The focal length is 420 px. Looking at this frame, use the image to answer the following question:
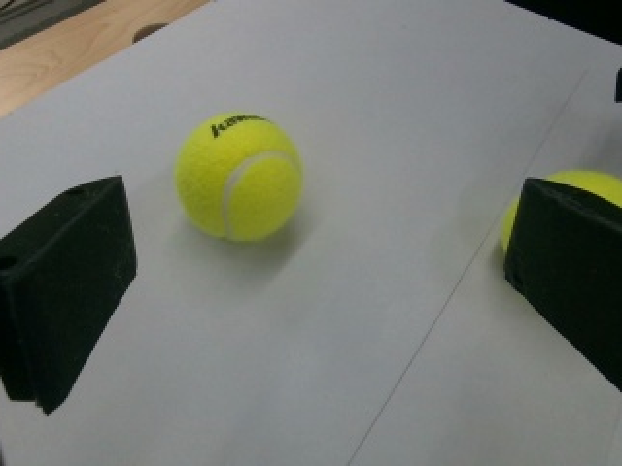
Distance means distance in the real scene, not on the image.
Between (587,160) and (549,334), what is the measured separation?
15.1 cm

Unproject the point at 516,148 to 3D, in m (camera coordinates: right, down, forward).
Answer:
(0.145, -0.060, 0.305)

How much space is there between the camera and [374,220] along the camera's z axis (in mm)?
256

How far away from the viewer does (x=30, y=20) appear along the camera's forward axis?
1474 mm

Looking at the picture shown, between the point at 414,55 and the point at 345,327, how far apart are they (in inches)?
9.96

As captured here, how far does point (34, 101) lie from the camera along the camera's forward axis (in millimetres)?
285

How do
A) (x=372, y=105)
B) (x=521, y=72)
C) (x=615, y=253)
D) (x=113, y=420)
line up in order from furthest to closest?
(x=521, y=72) → (x=372, y=105) → (x=113, y=420) → (x=615, y=253)

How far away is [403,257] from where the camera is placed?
0.244 meters

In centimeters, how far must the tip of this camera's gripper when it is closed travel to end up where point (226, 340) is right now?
12.1

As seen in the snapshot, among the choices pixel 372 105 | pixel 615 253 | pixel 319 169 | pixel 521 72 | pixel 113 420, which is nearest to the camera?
pixel 615 253

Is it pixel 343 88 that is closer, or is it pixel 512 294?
pixel 512 294

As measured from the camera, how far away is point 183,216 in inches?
9.59

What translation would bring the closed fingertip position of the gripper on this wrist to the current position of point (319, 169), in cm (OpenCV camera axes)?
(0.5, -3.6, 16.6)

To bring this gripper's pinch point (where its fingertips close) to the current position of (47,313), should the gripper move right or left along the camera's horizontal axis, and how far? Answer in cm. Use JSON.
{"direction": "left", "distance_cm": 4.2}

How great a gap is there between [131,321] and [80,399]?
40mm

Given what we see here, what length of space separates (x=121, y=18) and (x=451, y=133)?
0.318 m

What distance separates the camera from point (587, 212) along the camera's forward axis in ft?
0.252

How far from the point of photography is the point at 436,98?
0.327m

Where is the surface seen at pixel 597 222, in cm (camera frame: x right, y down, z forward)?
(4.9, -0.2, 7.4)

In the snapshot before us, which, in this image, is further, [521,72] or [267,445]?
[521,72]

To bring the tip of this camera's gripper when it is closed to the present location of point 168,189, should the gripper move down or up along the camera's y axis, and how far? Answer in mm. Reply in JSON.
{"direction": "up", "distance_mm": 22}

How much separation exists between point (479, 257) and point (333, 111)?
143 millimetres

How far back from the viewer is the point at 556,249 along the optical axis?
8.3cm

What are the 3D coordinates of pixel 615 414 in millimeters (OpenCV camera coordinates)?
(146, 87, 207)

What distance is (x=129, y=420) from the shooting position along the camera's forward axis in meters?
0.181

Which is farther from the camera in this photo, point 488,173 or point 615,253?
point 488,173

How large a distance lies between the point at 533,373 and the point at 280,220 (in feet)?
0.485
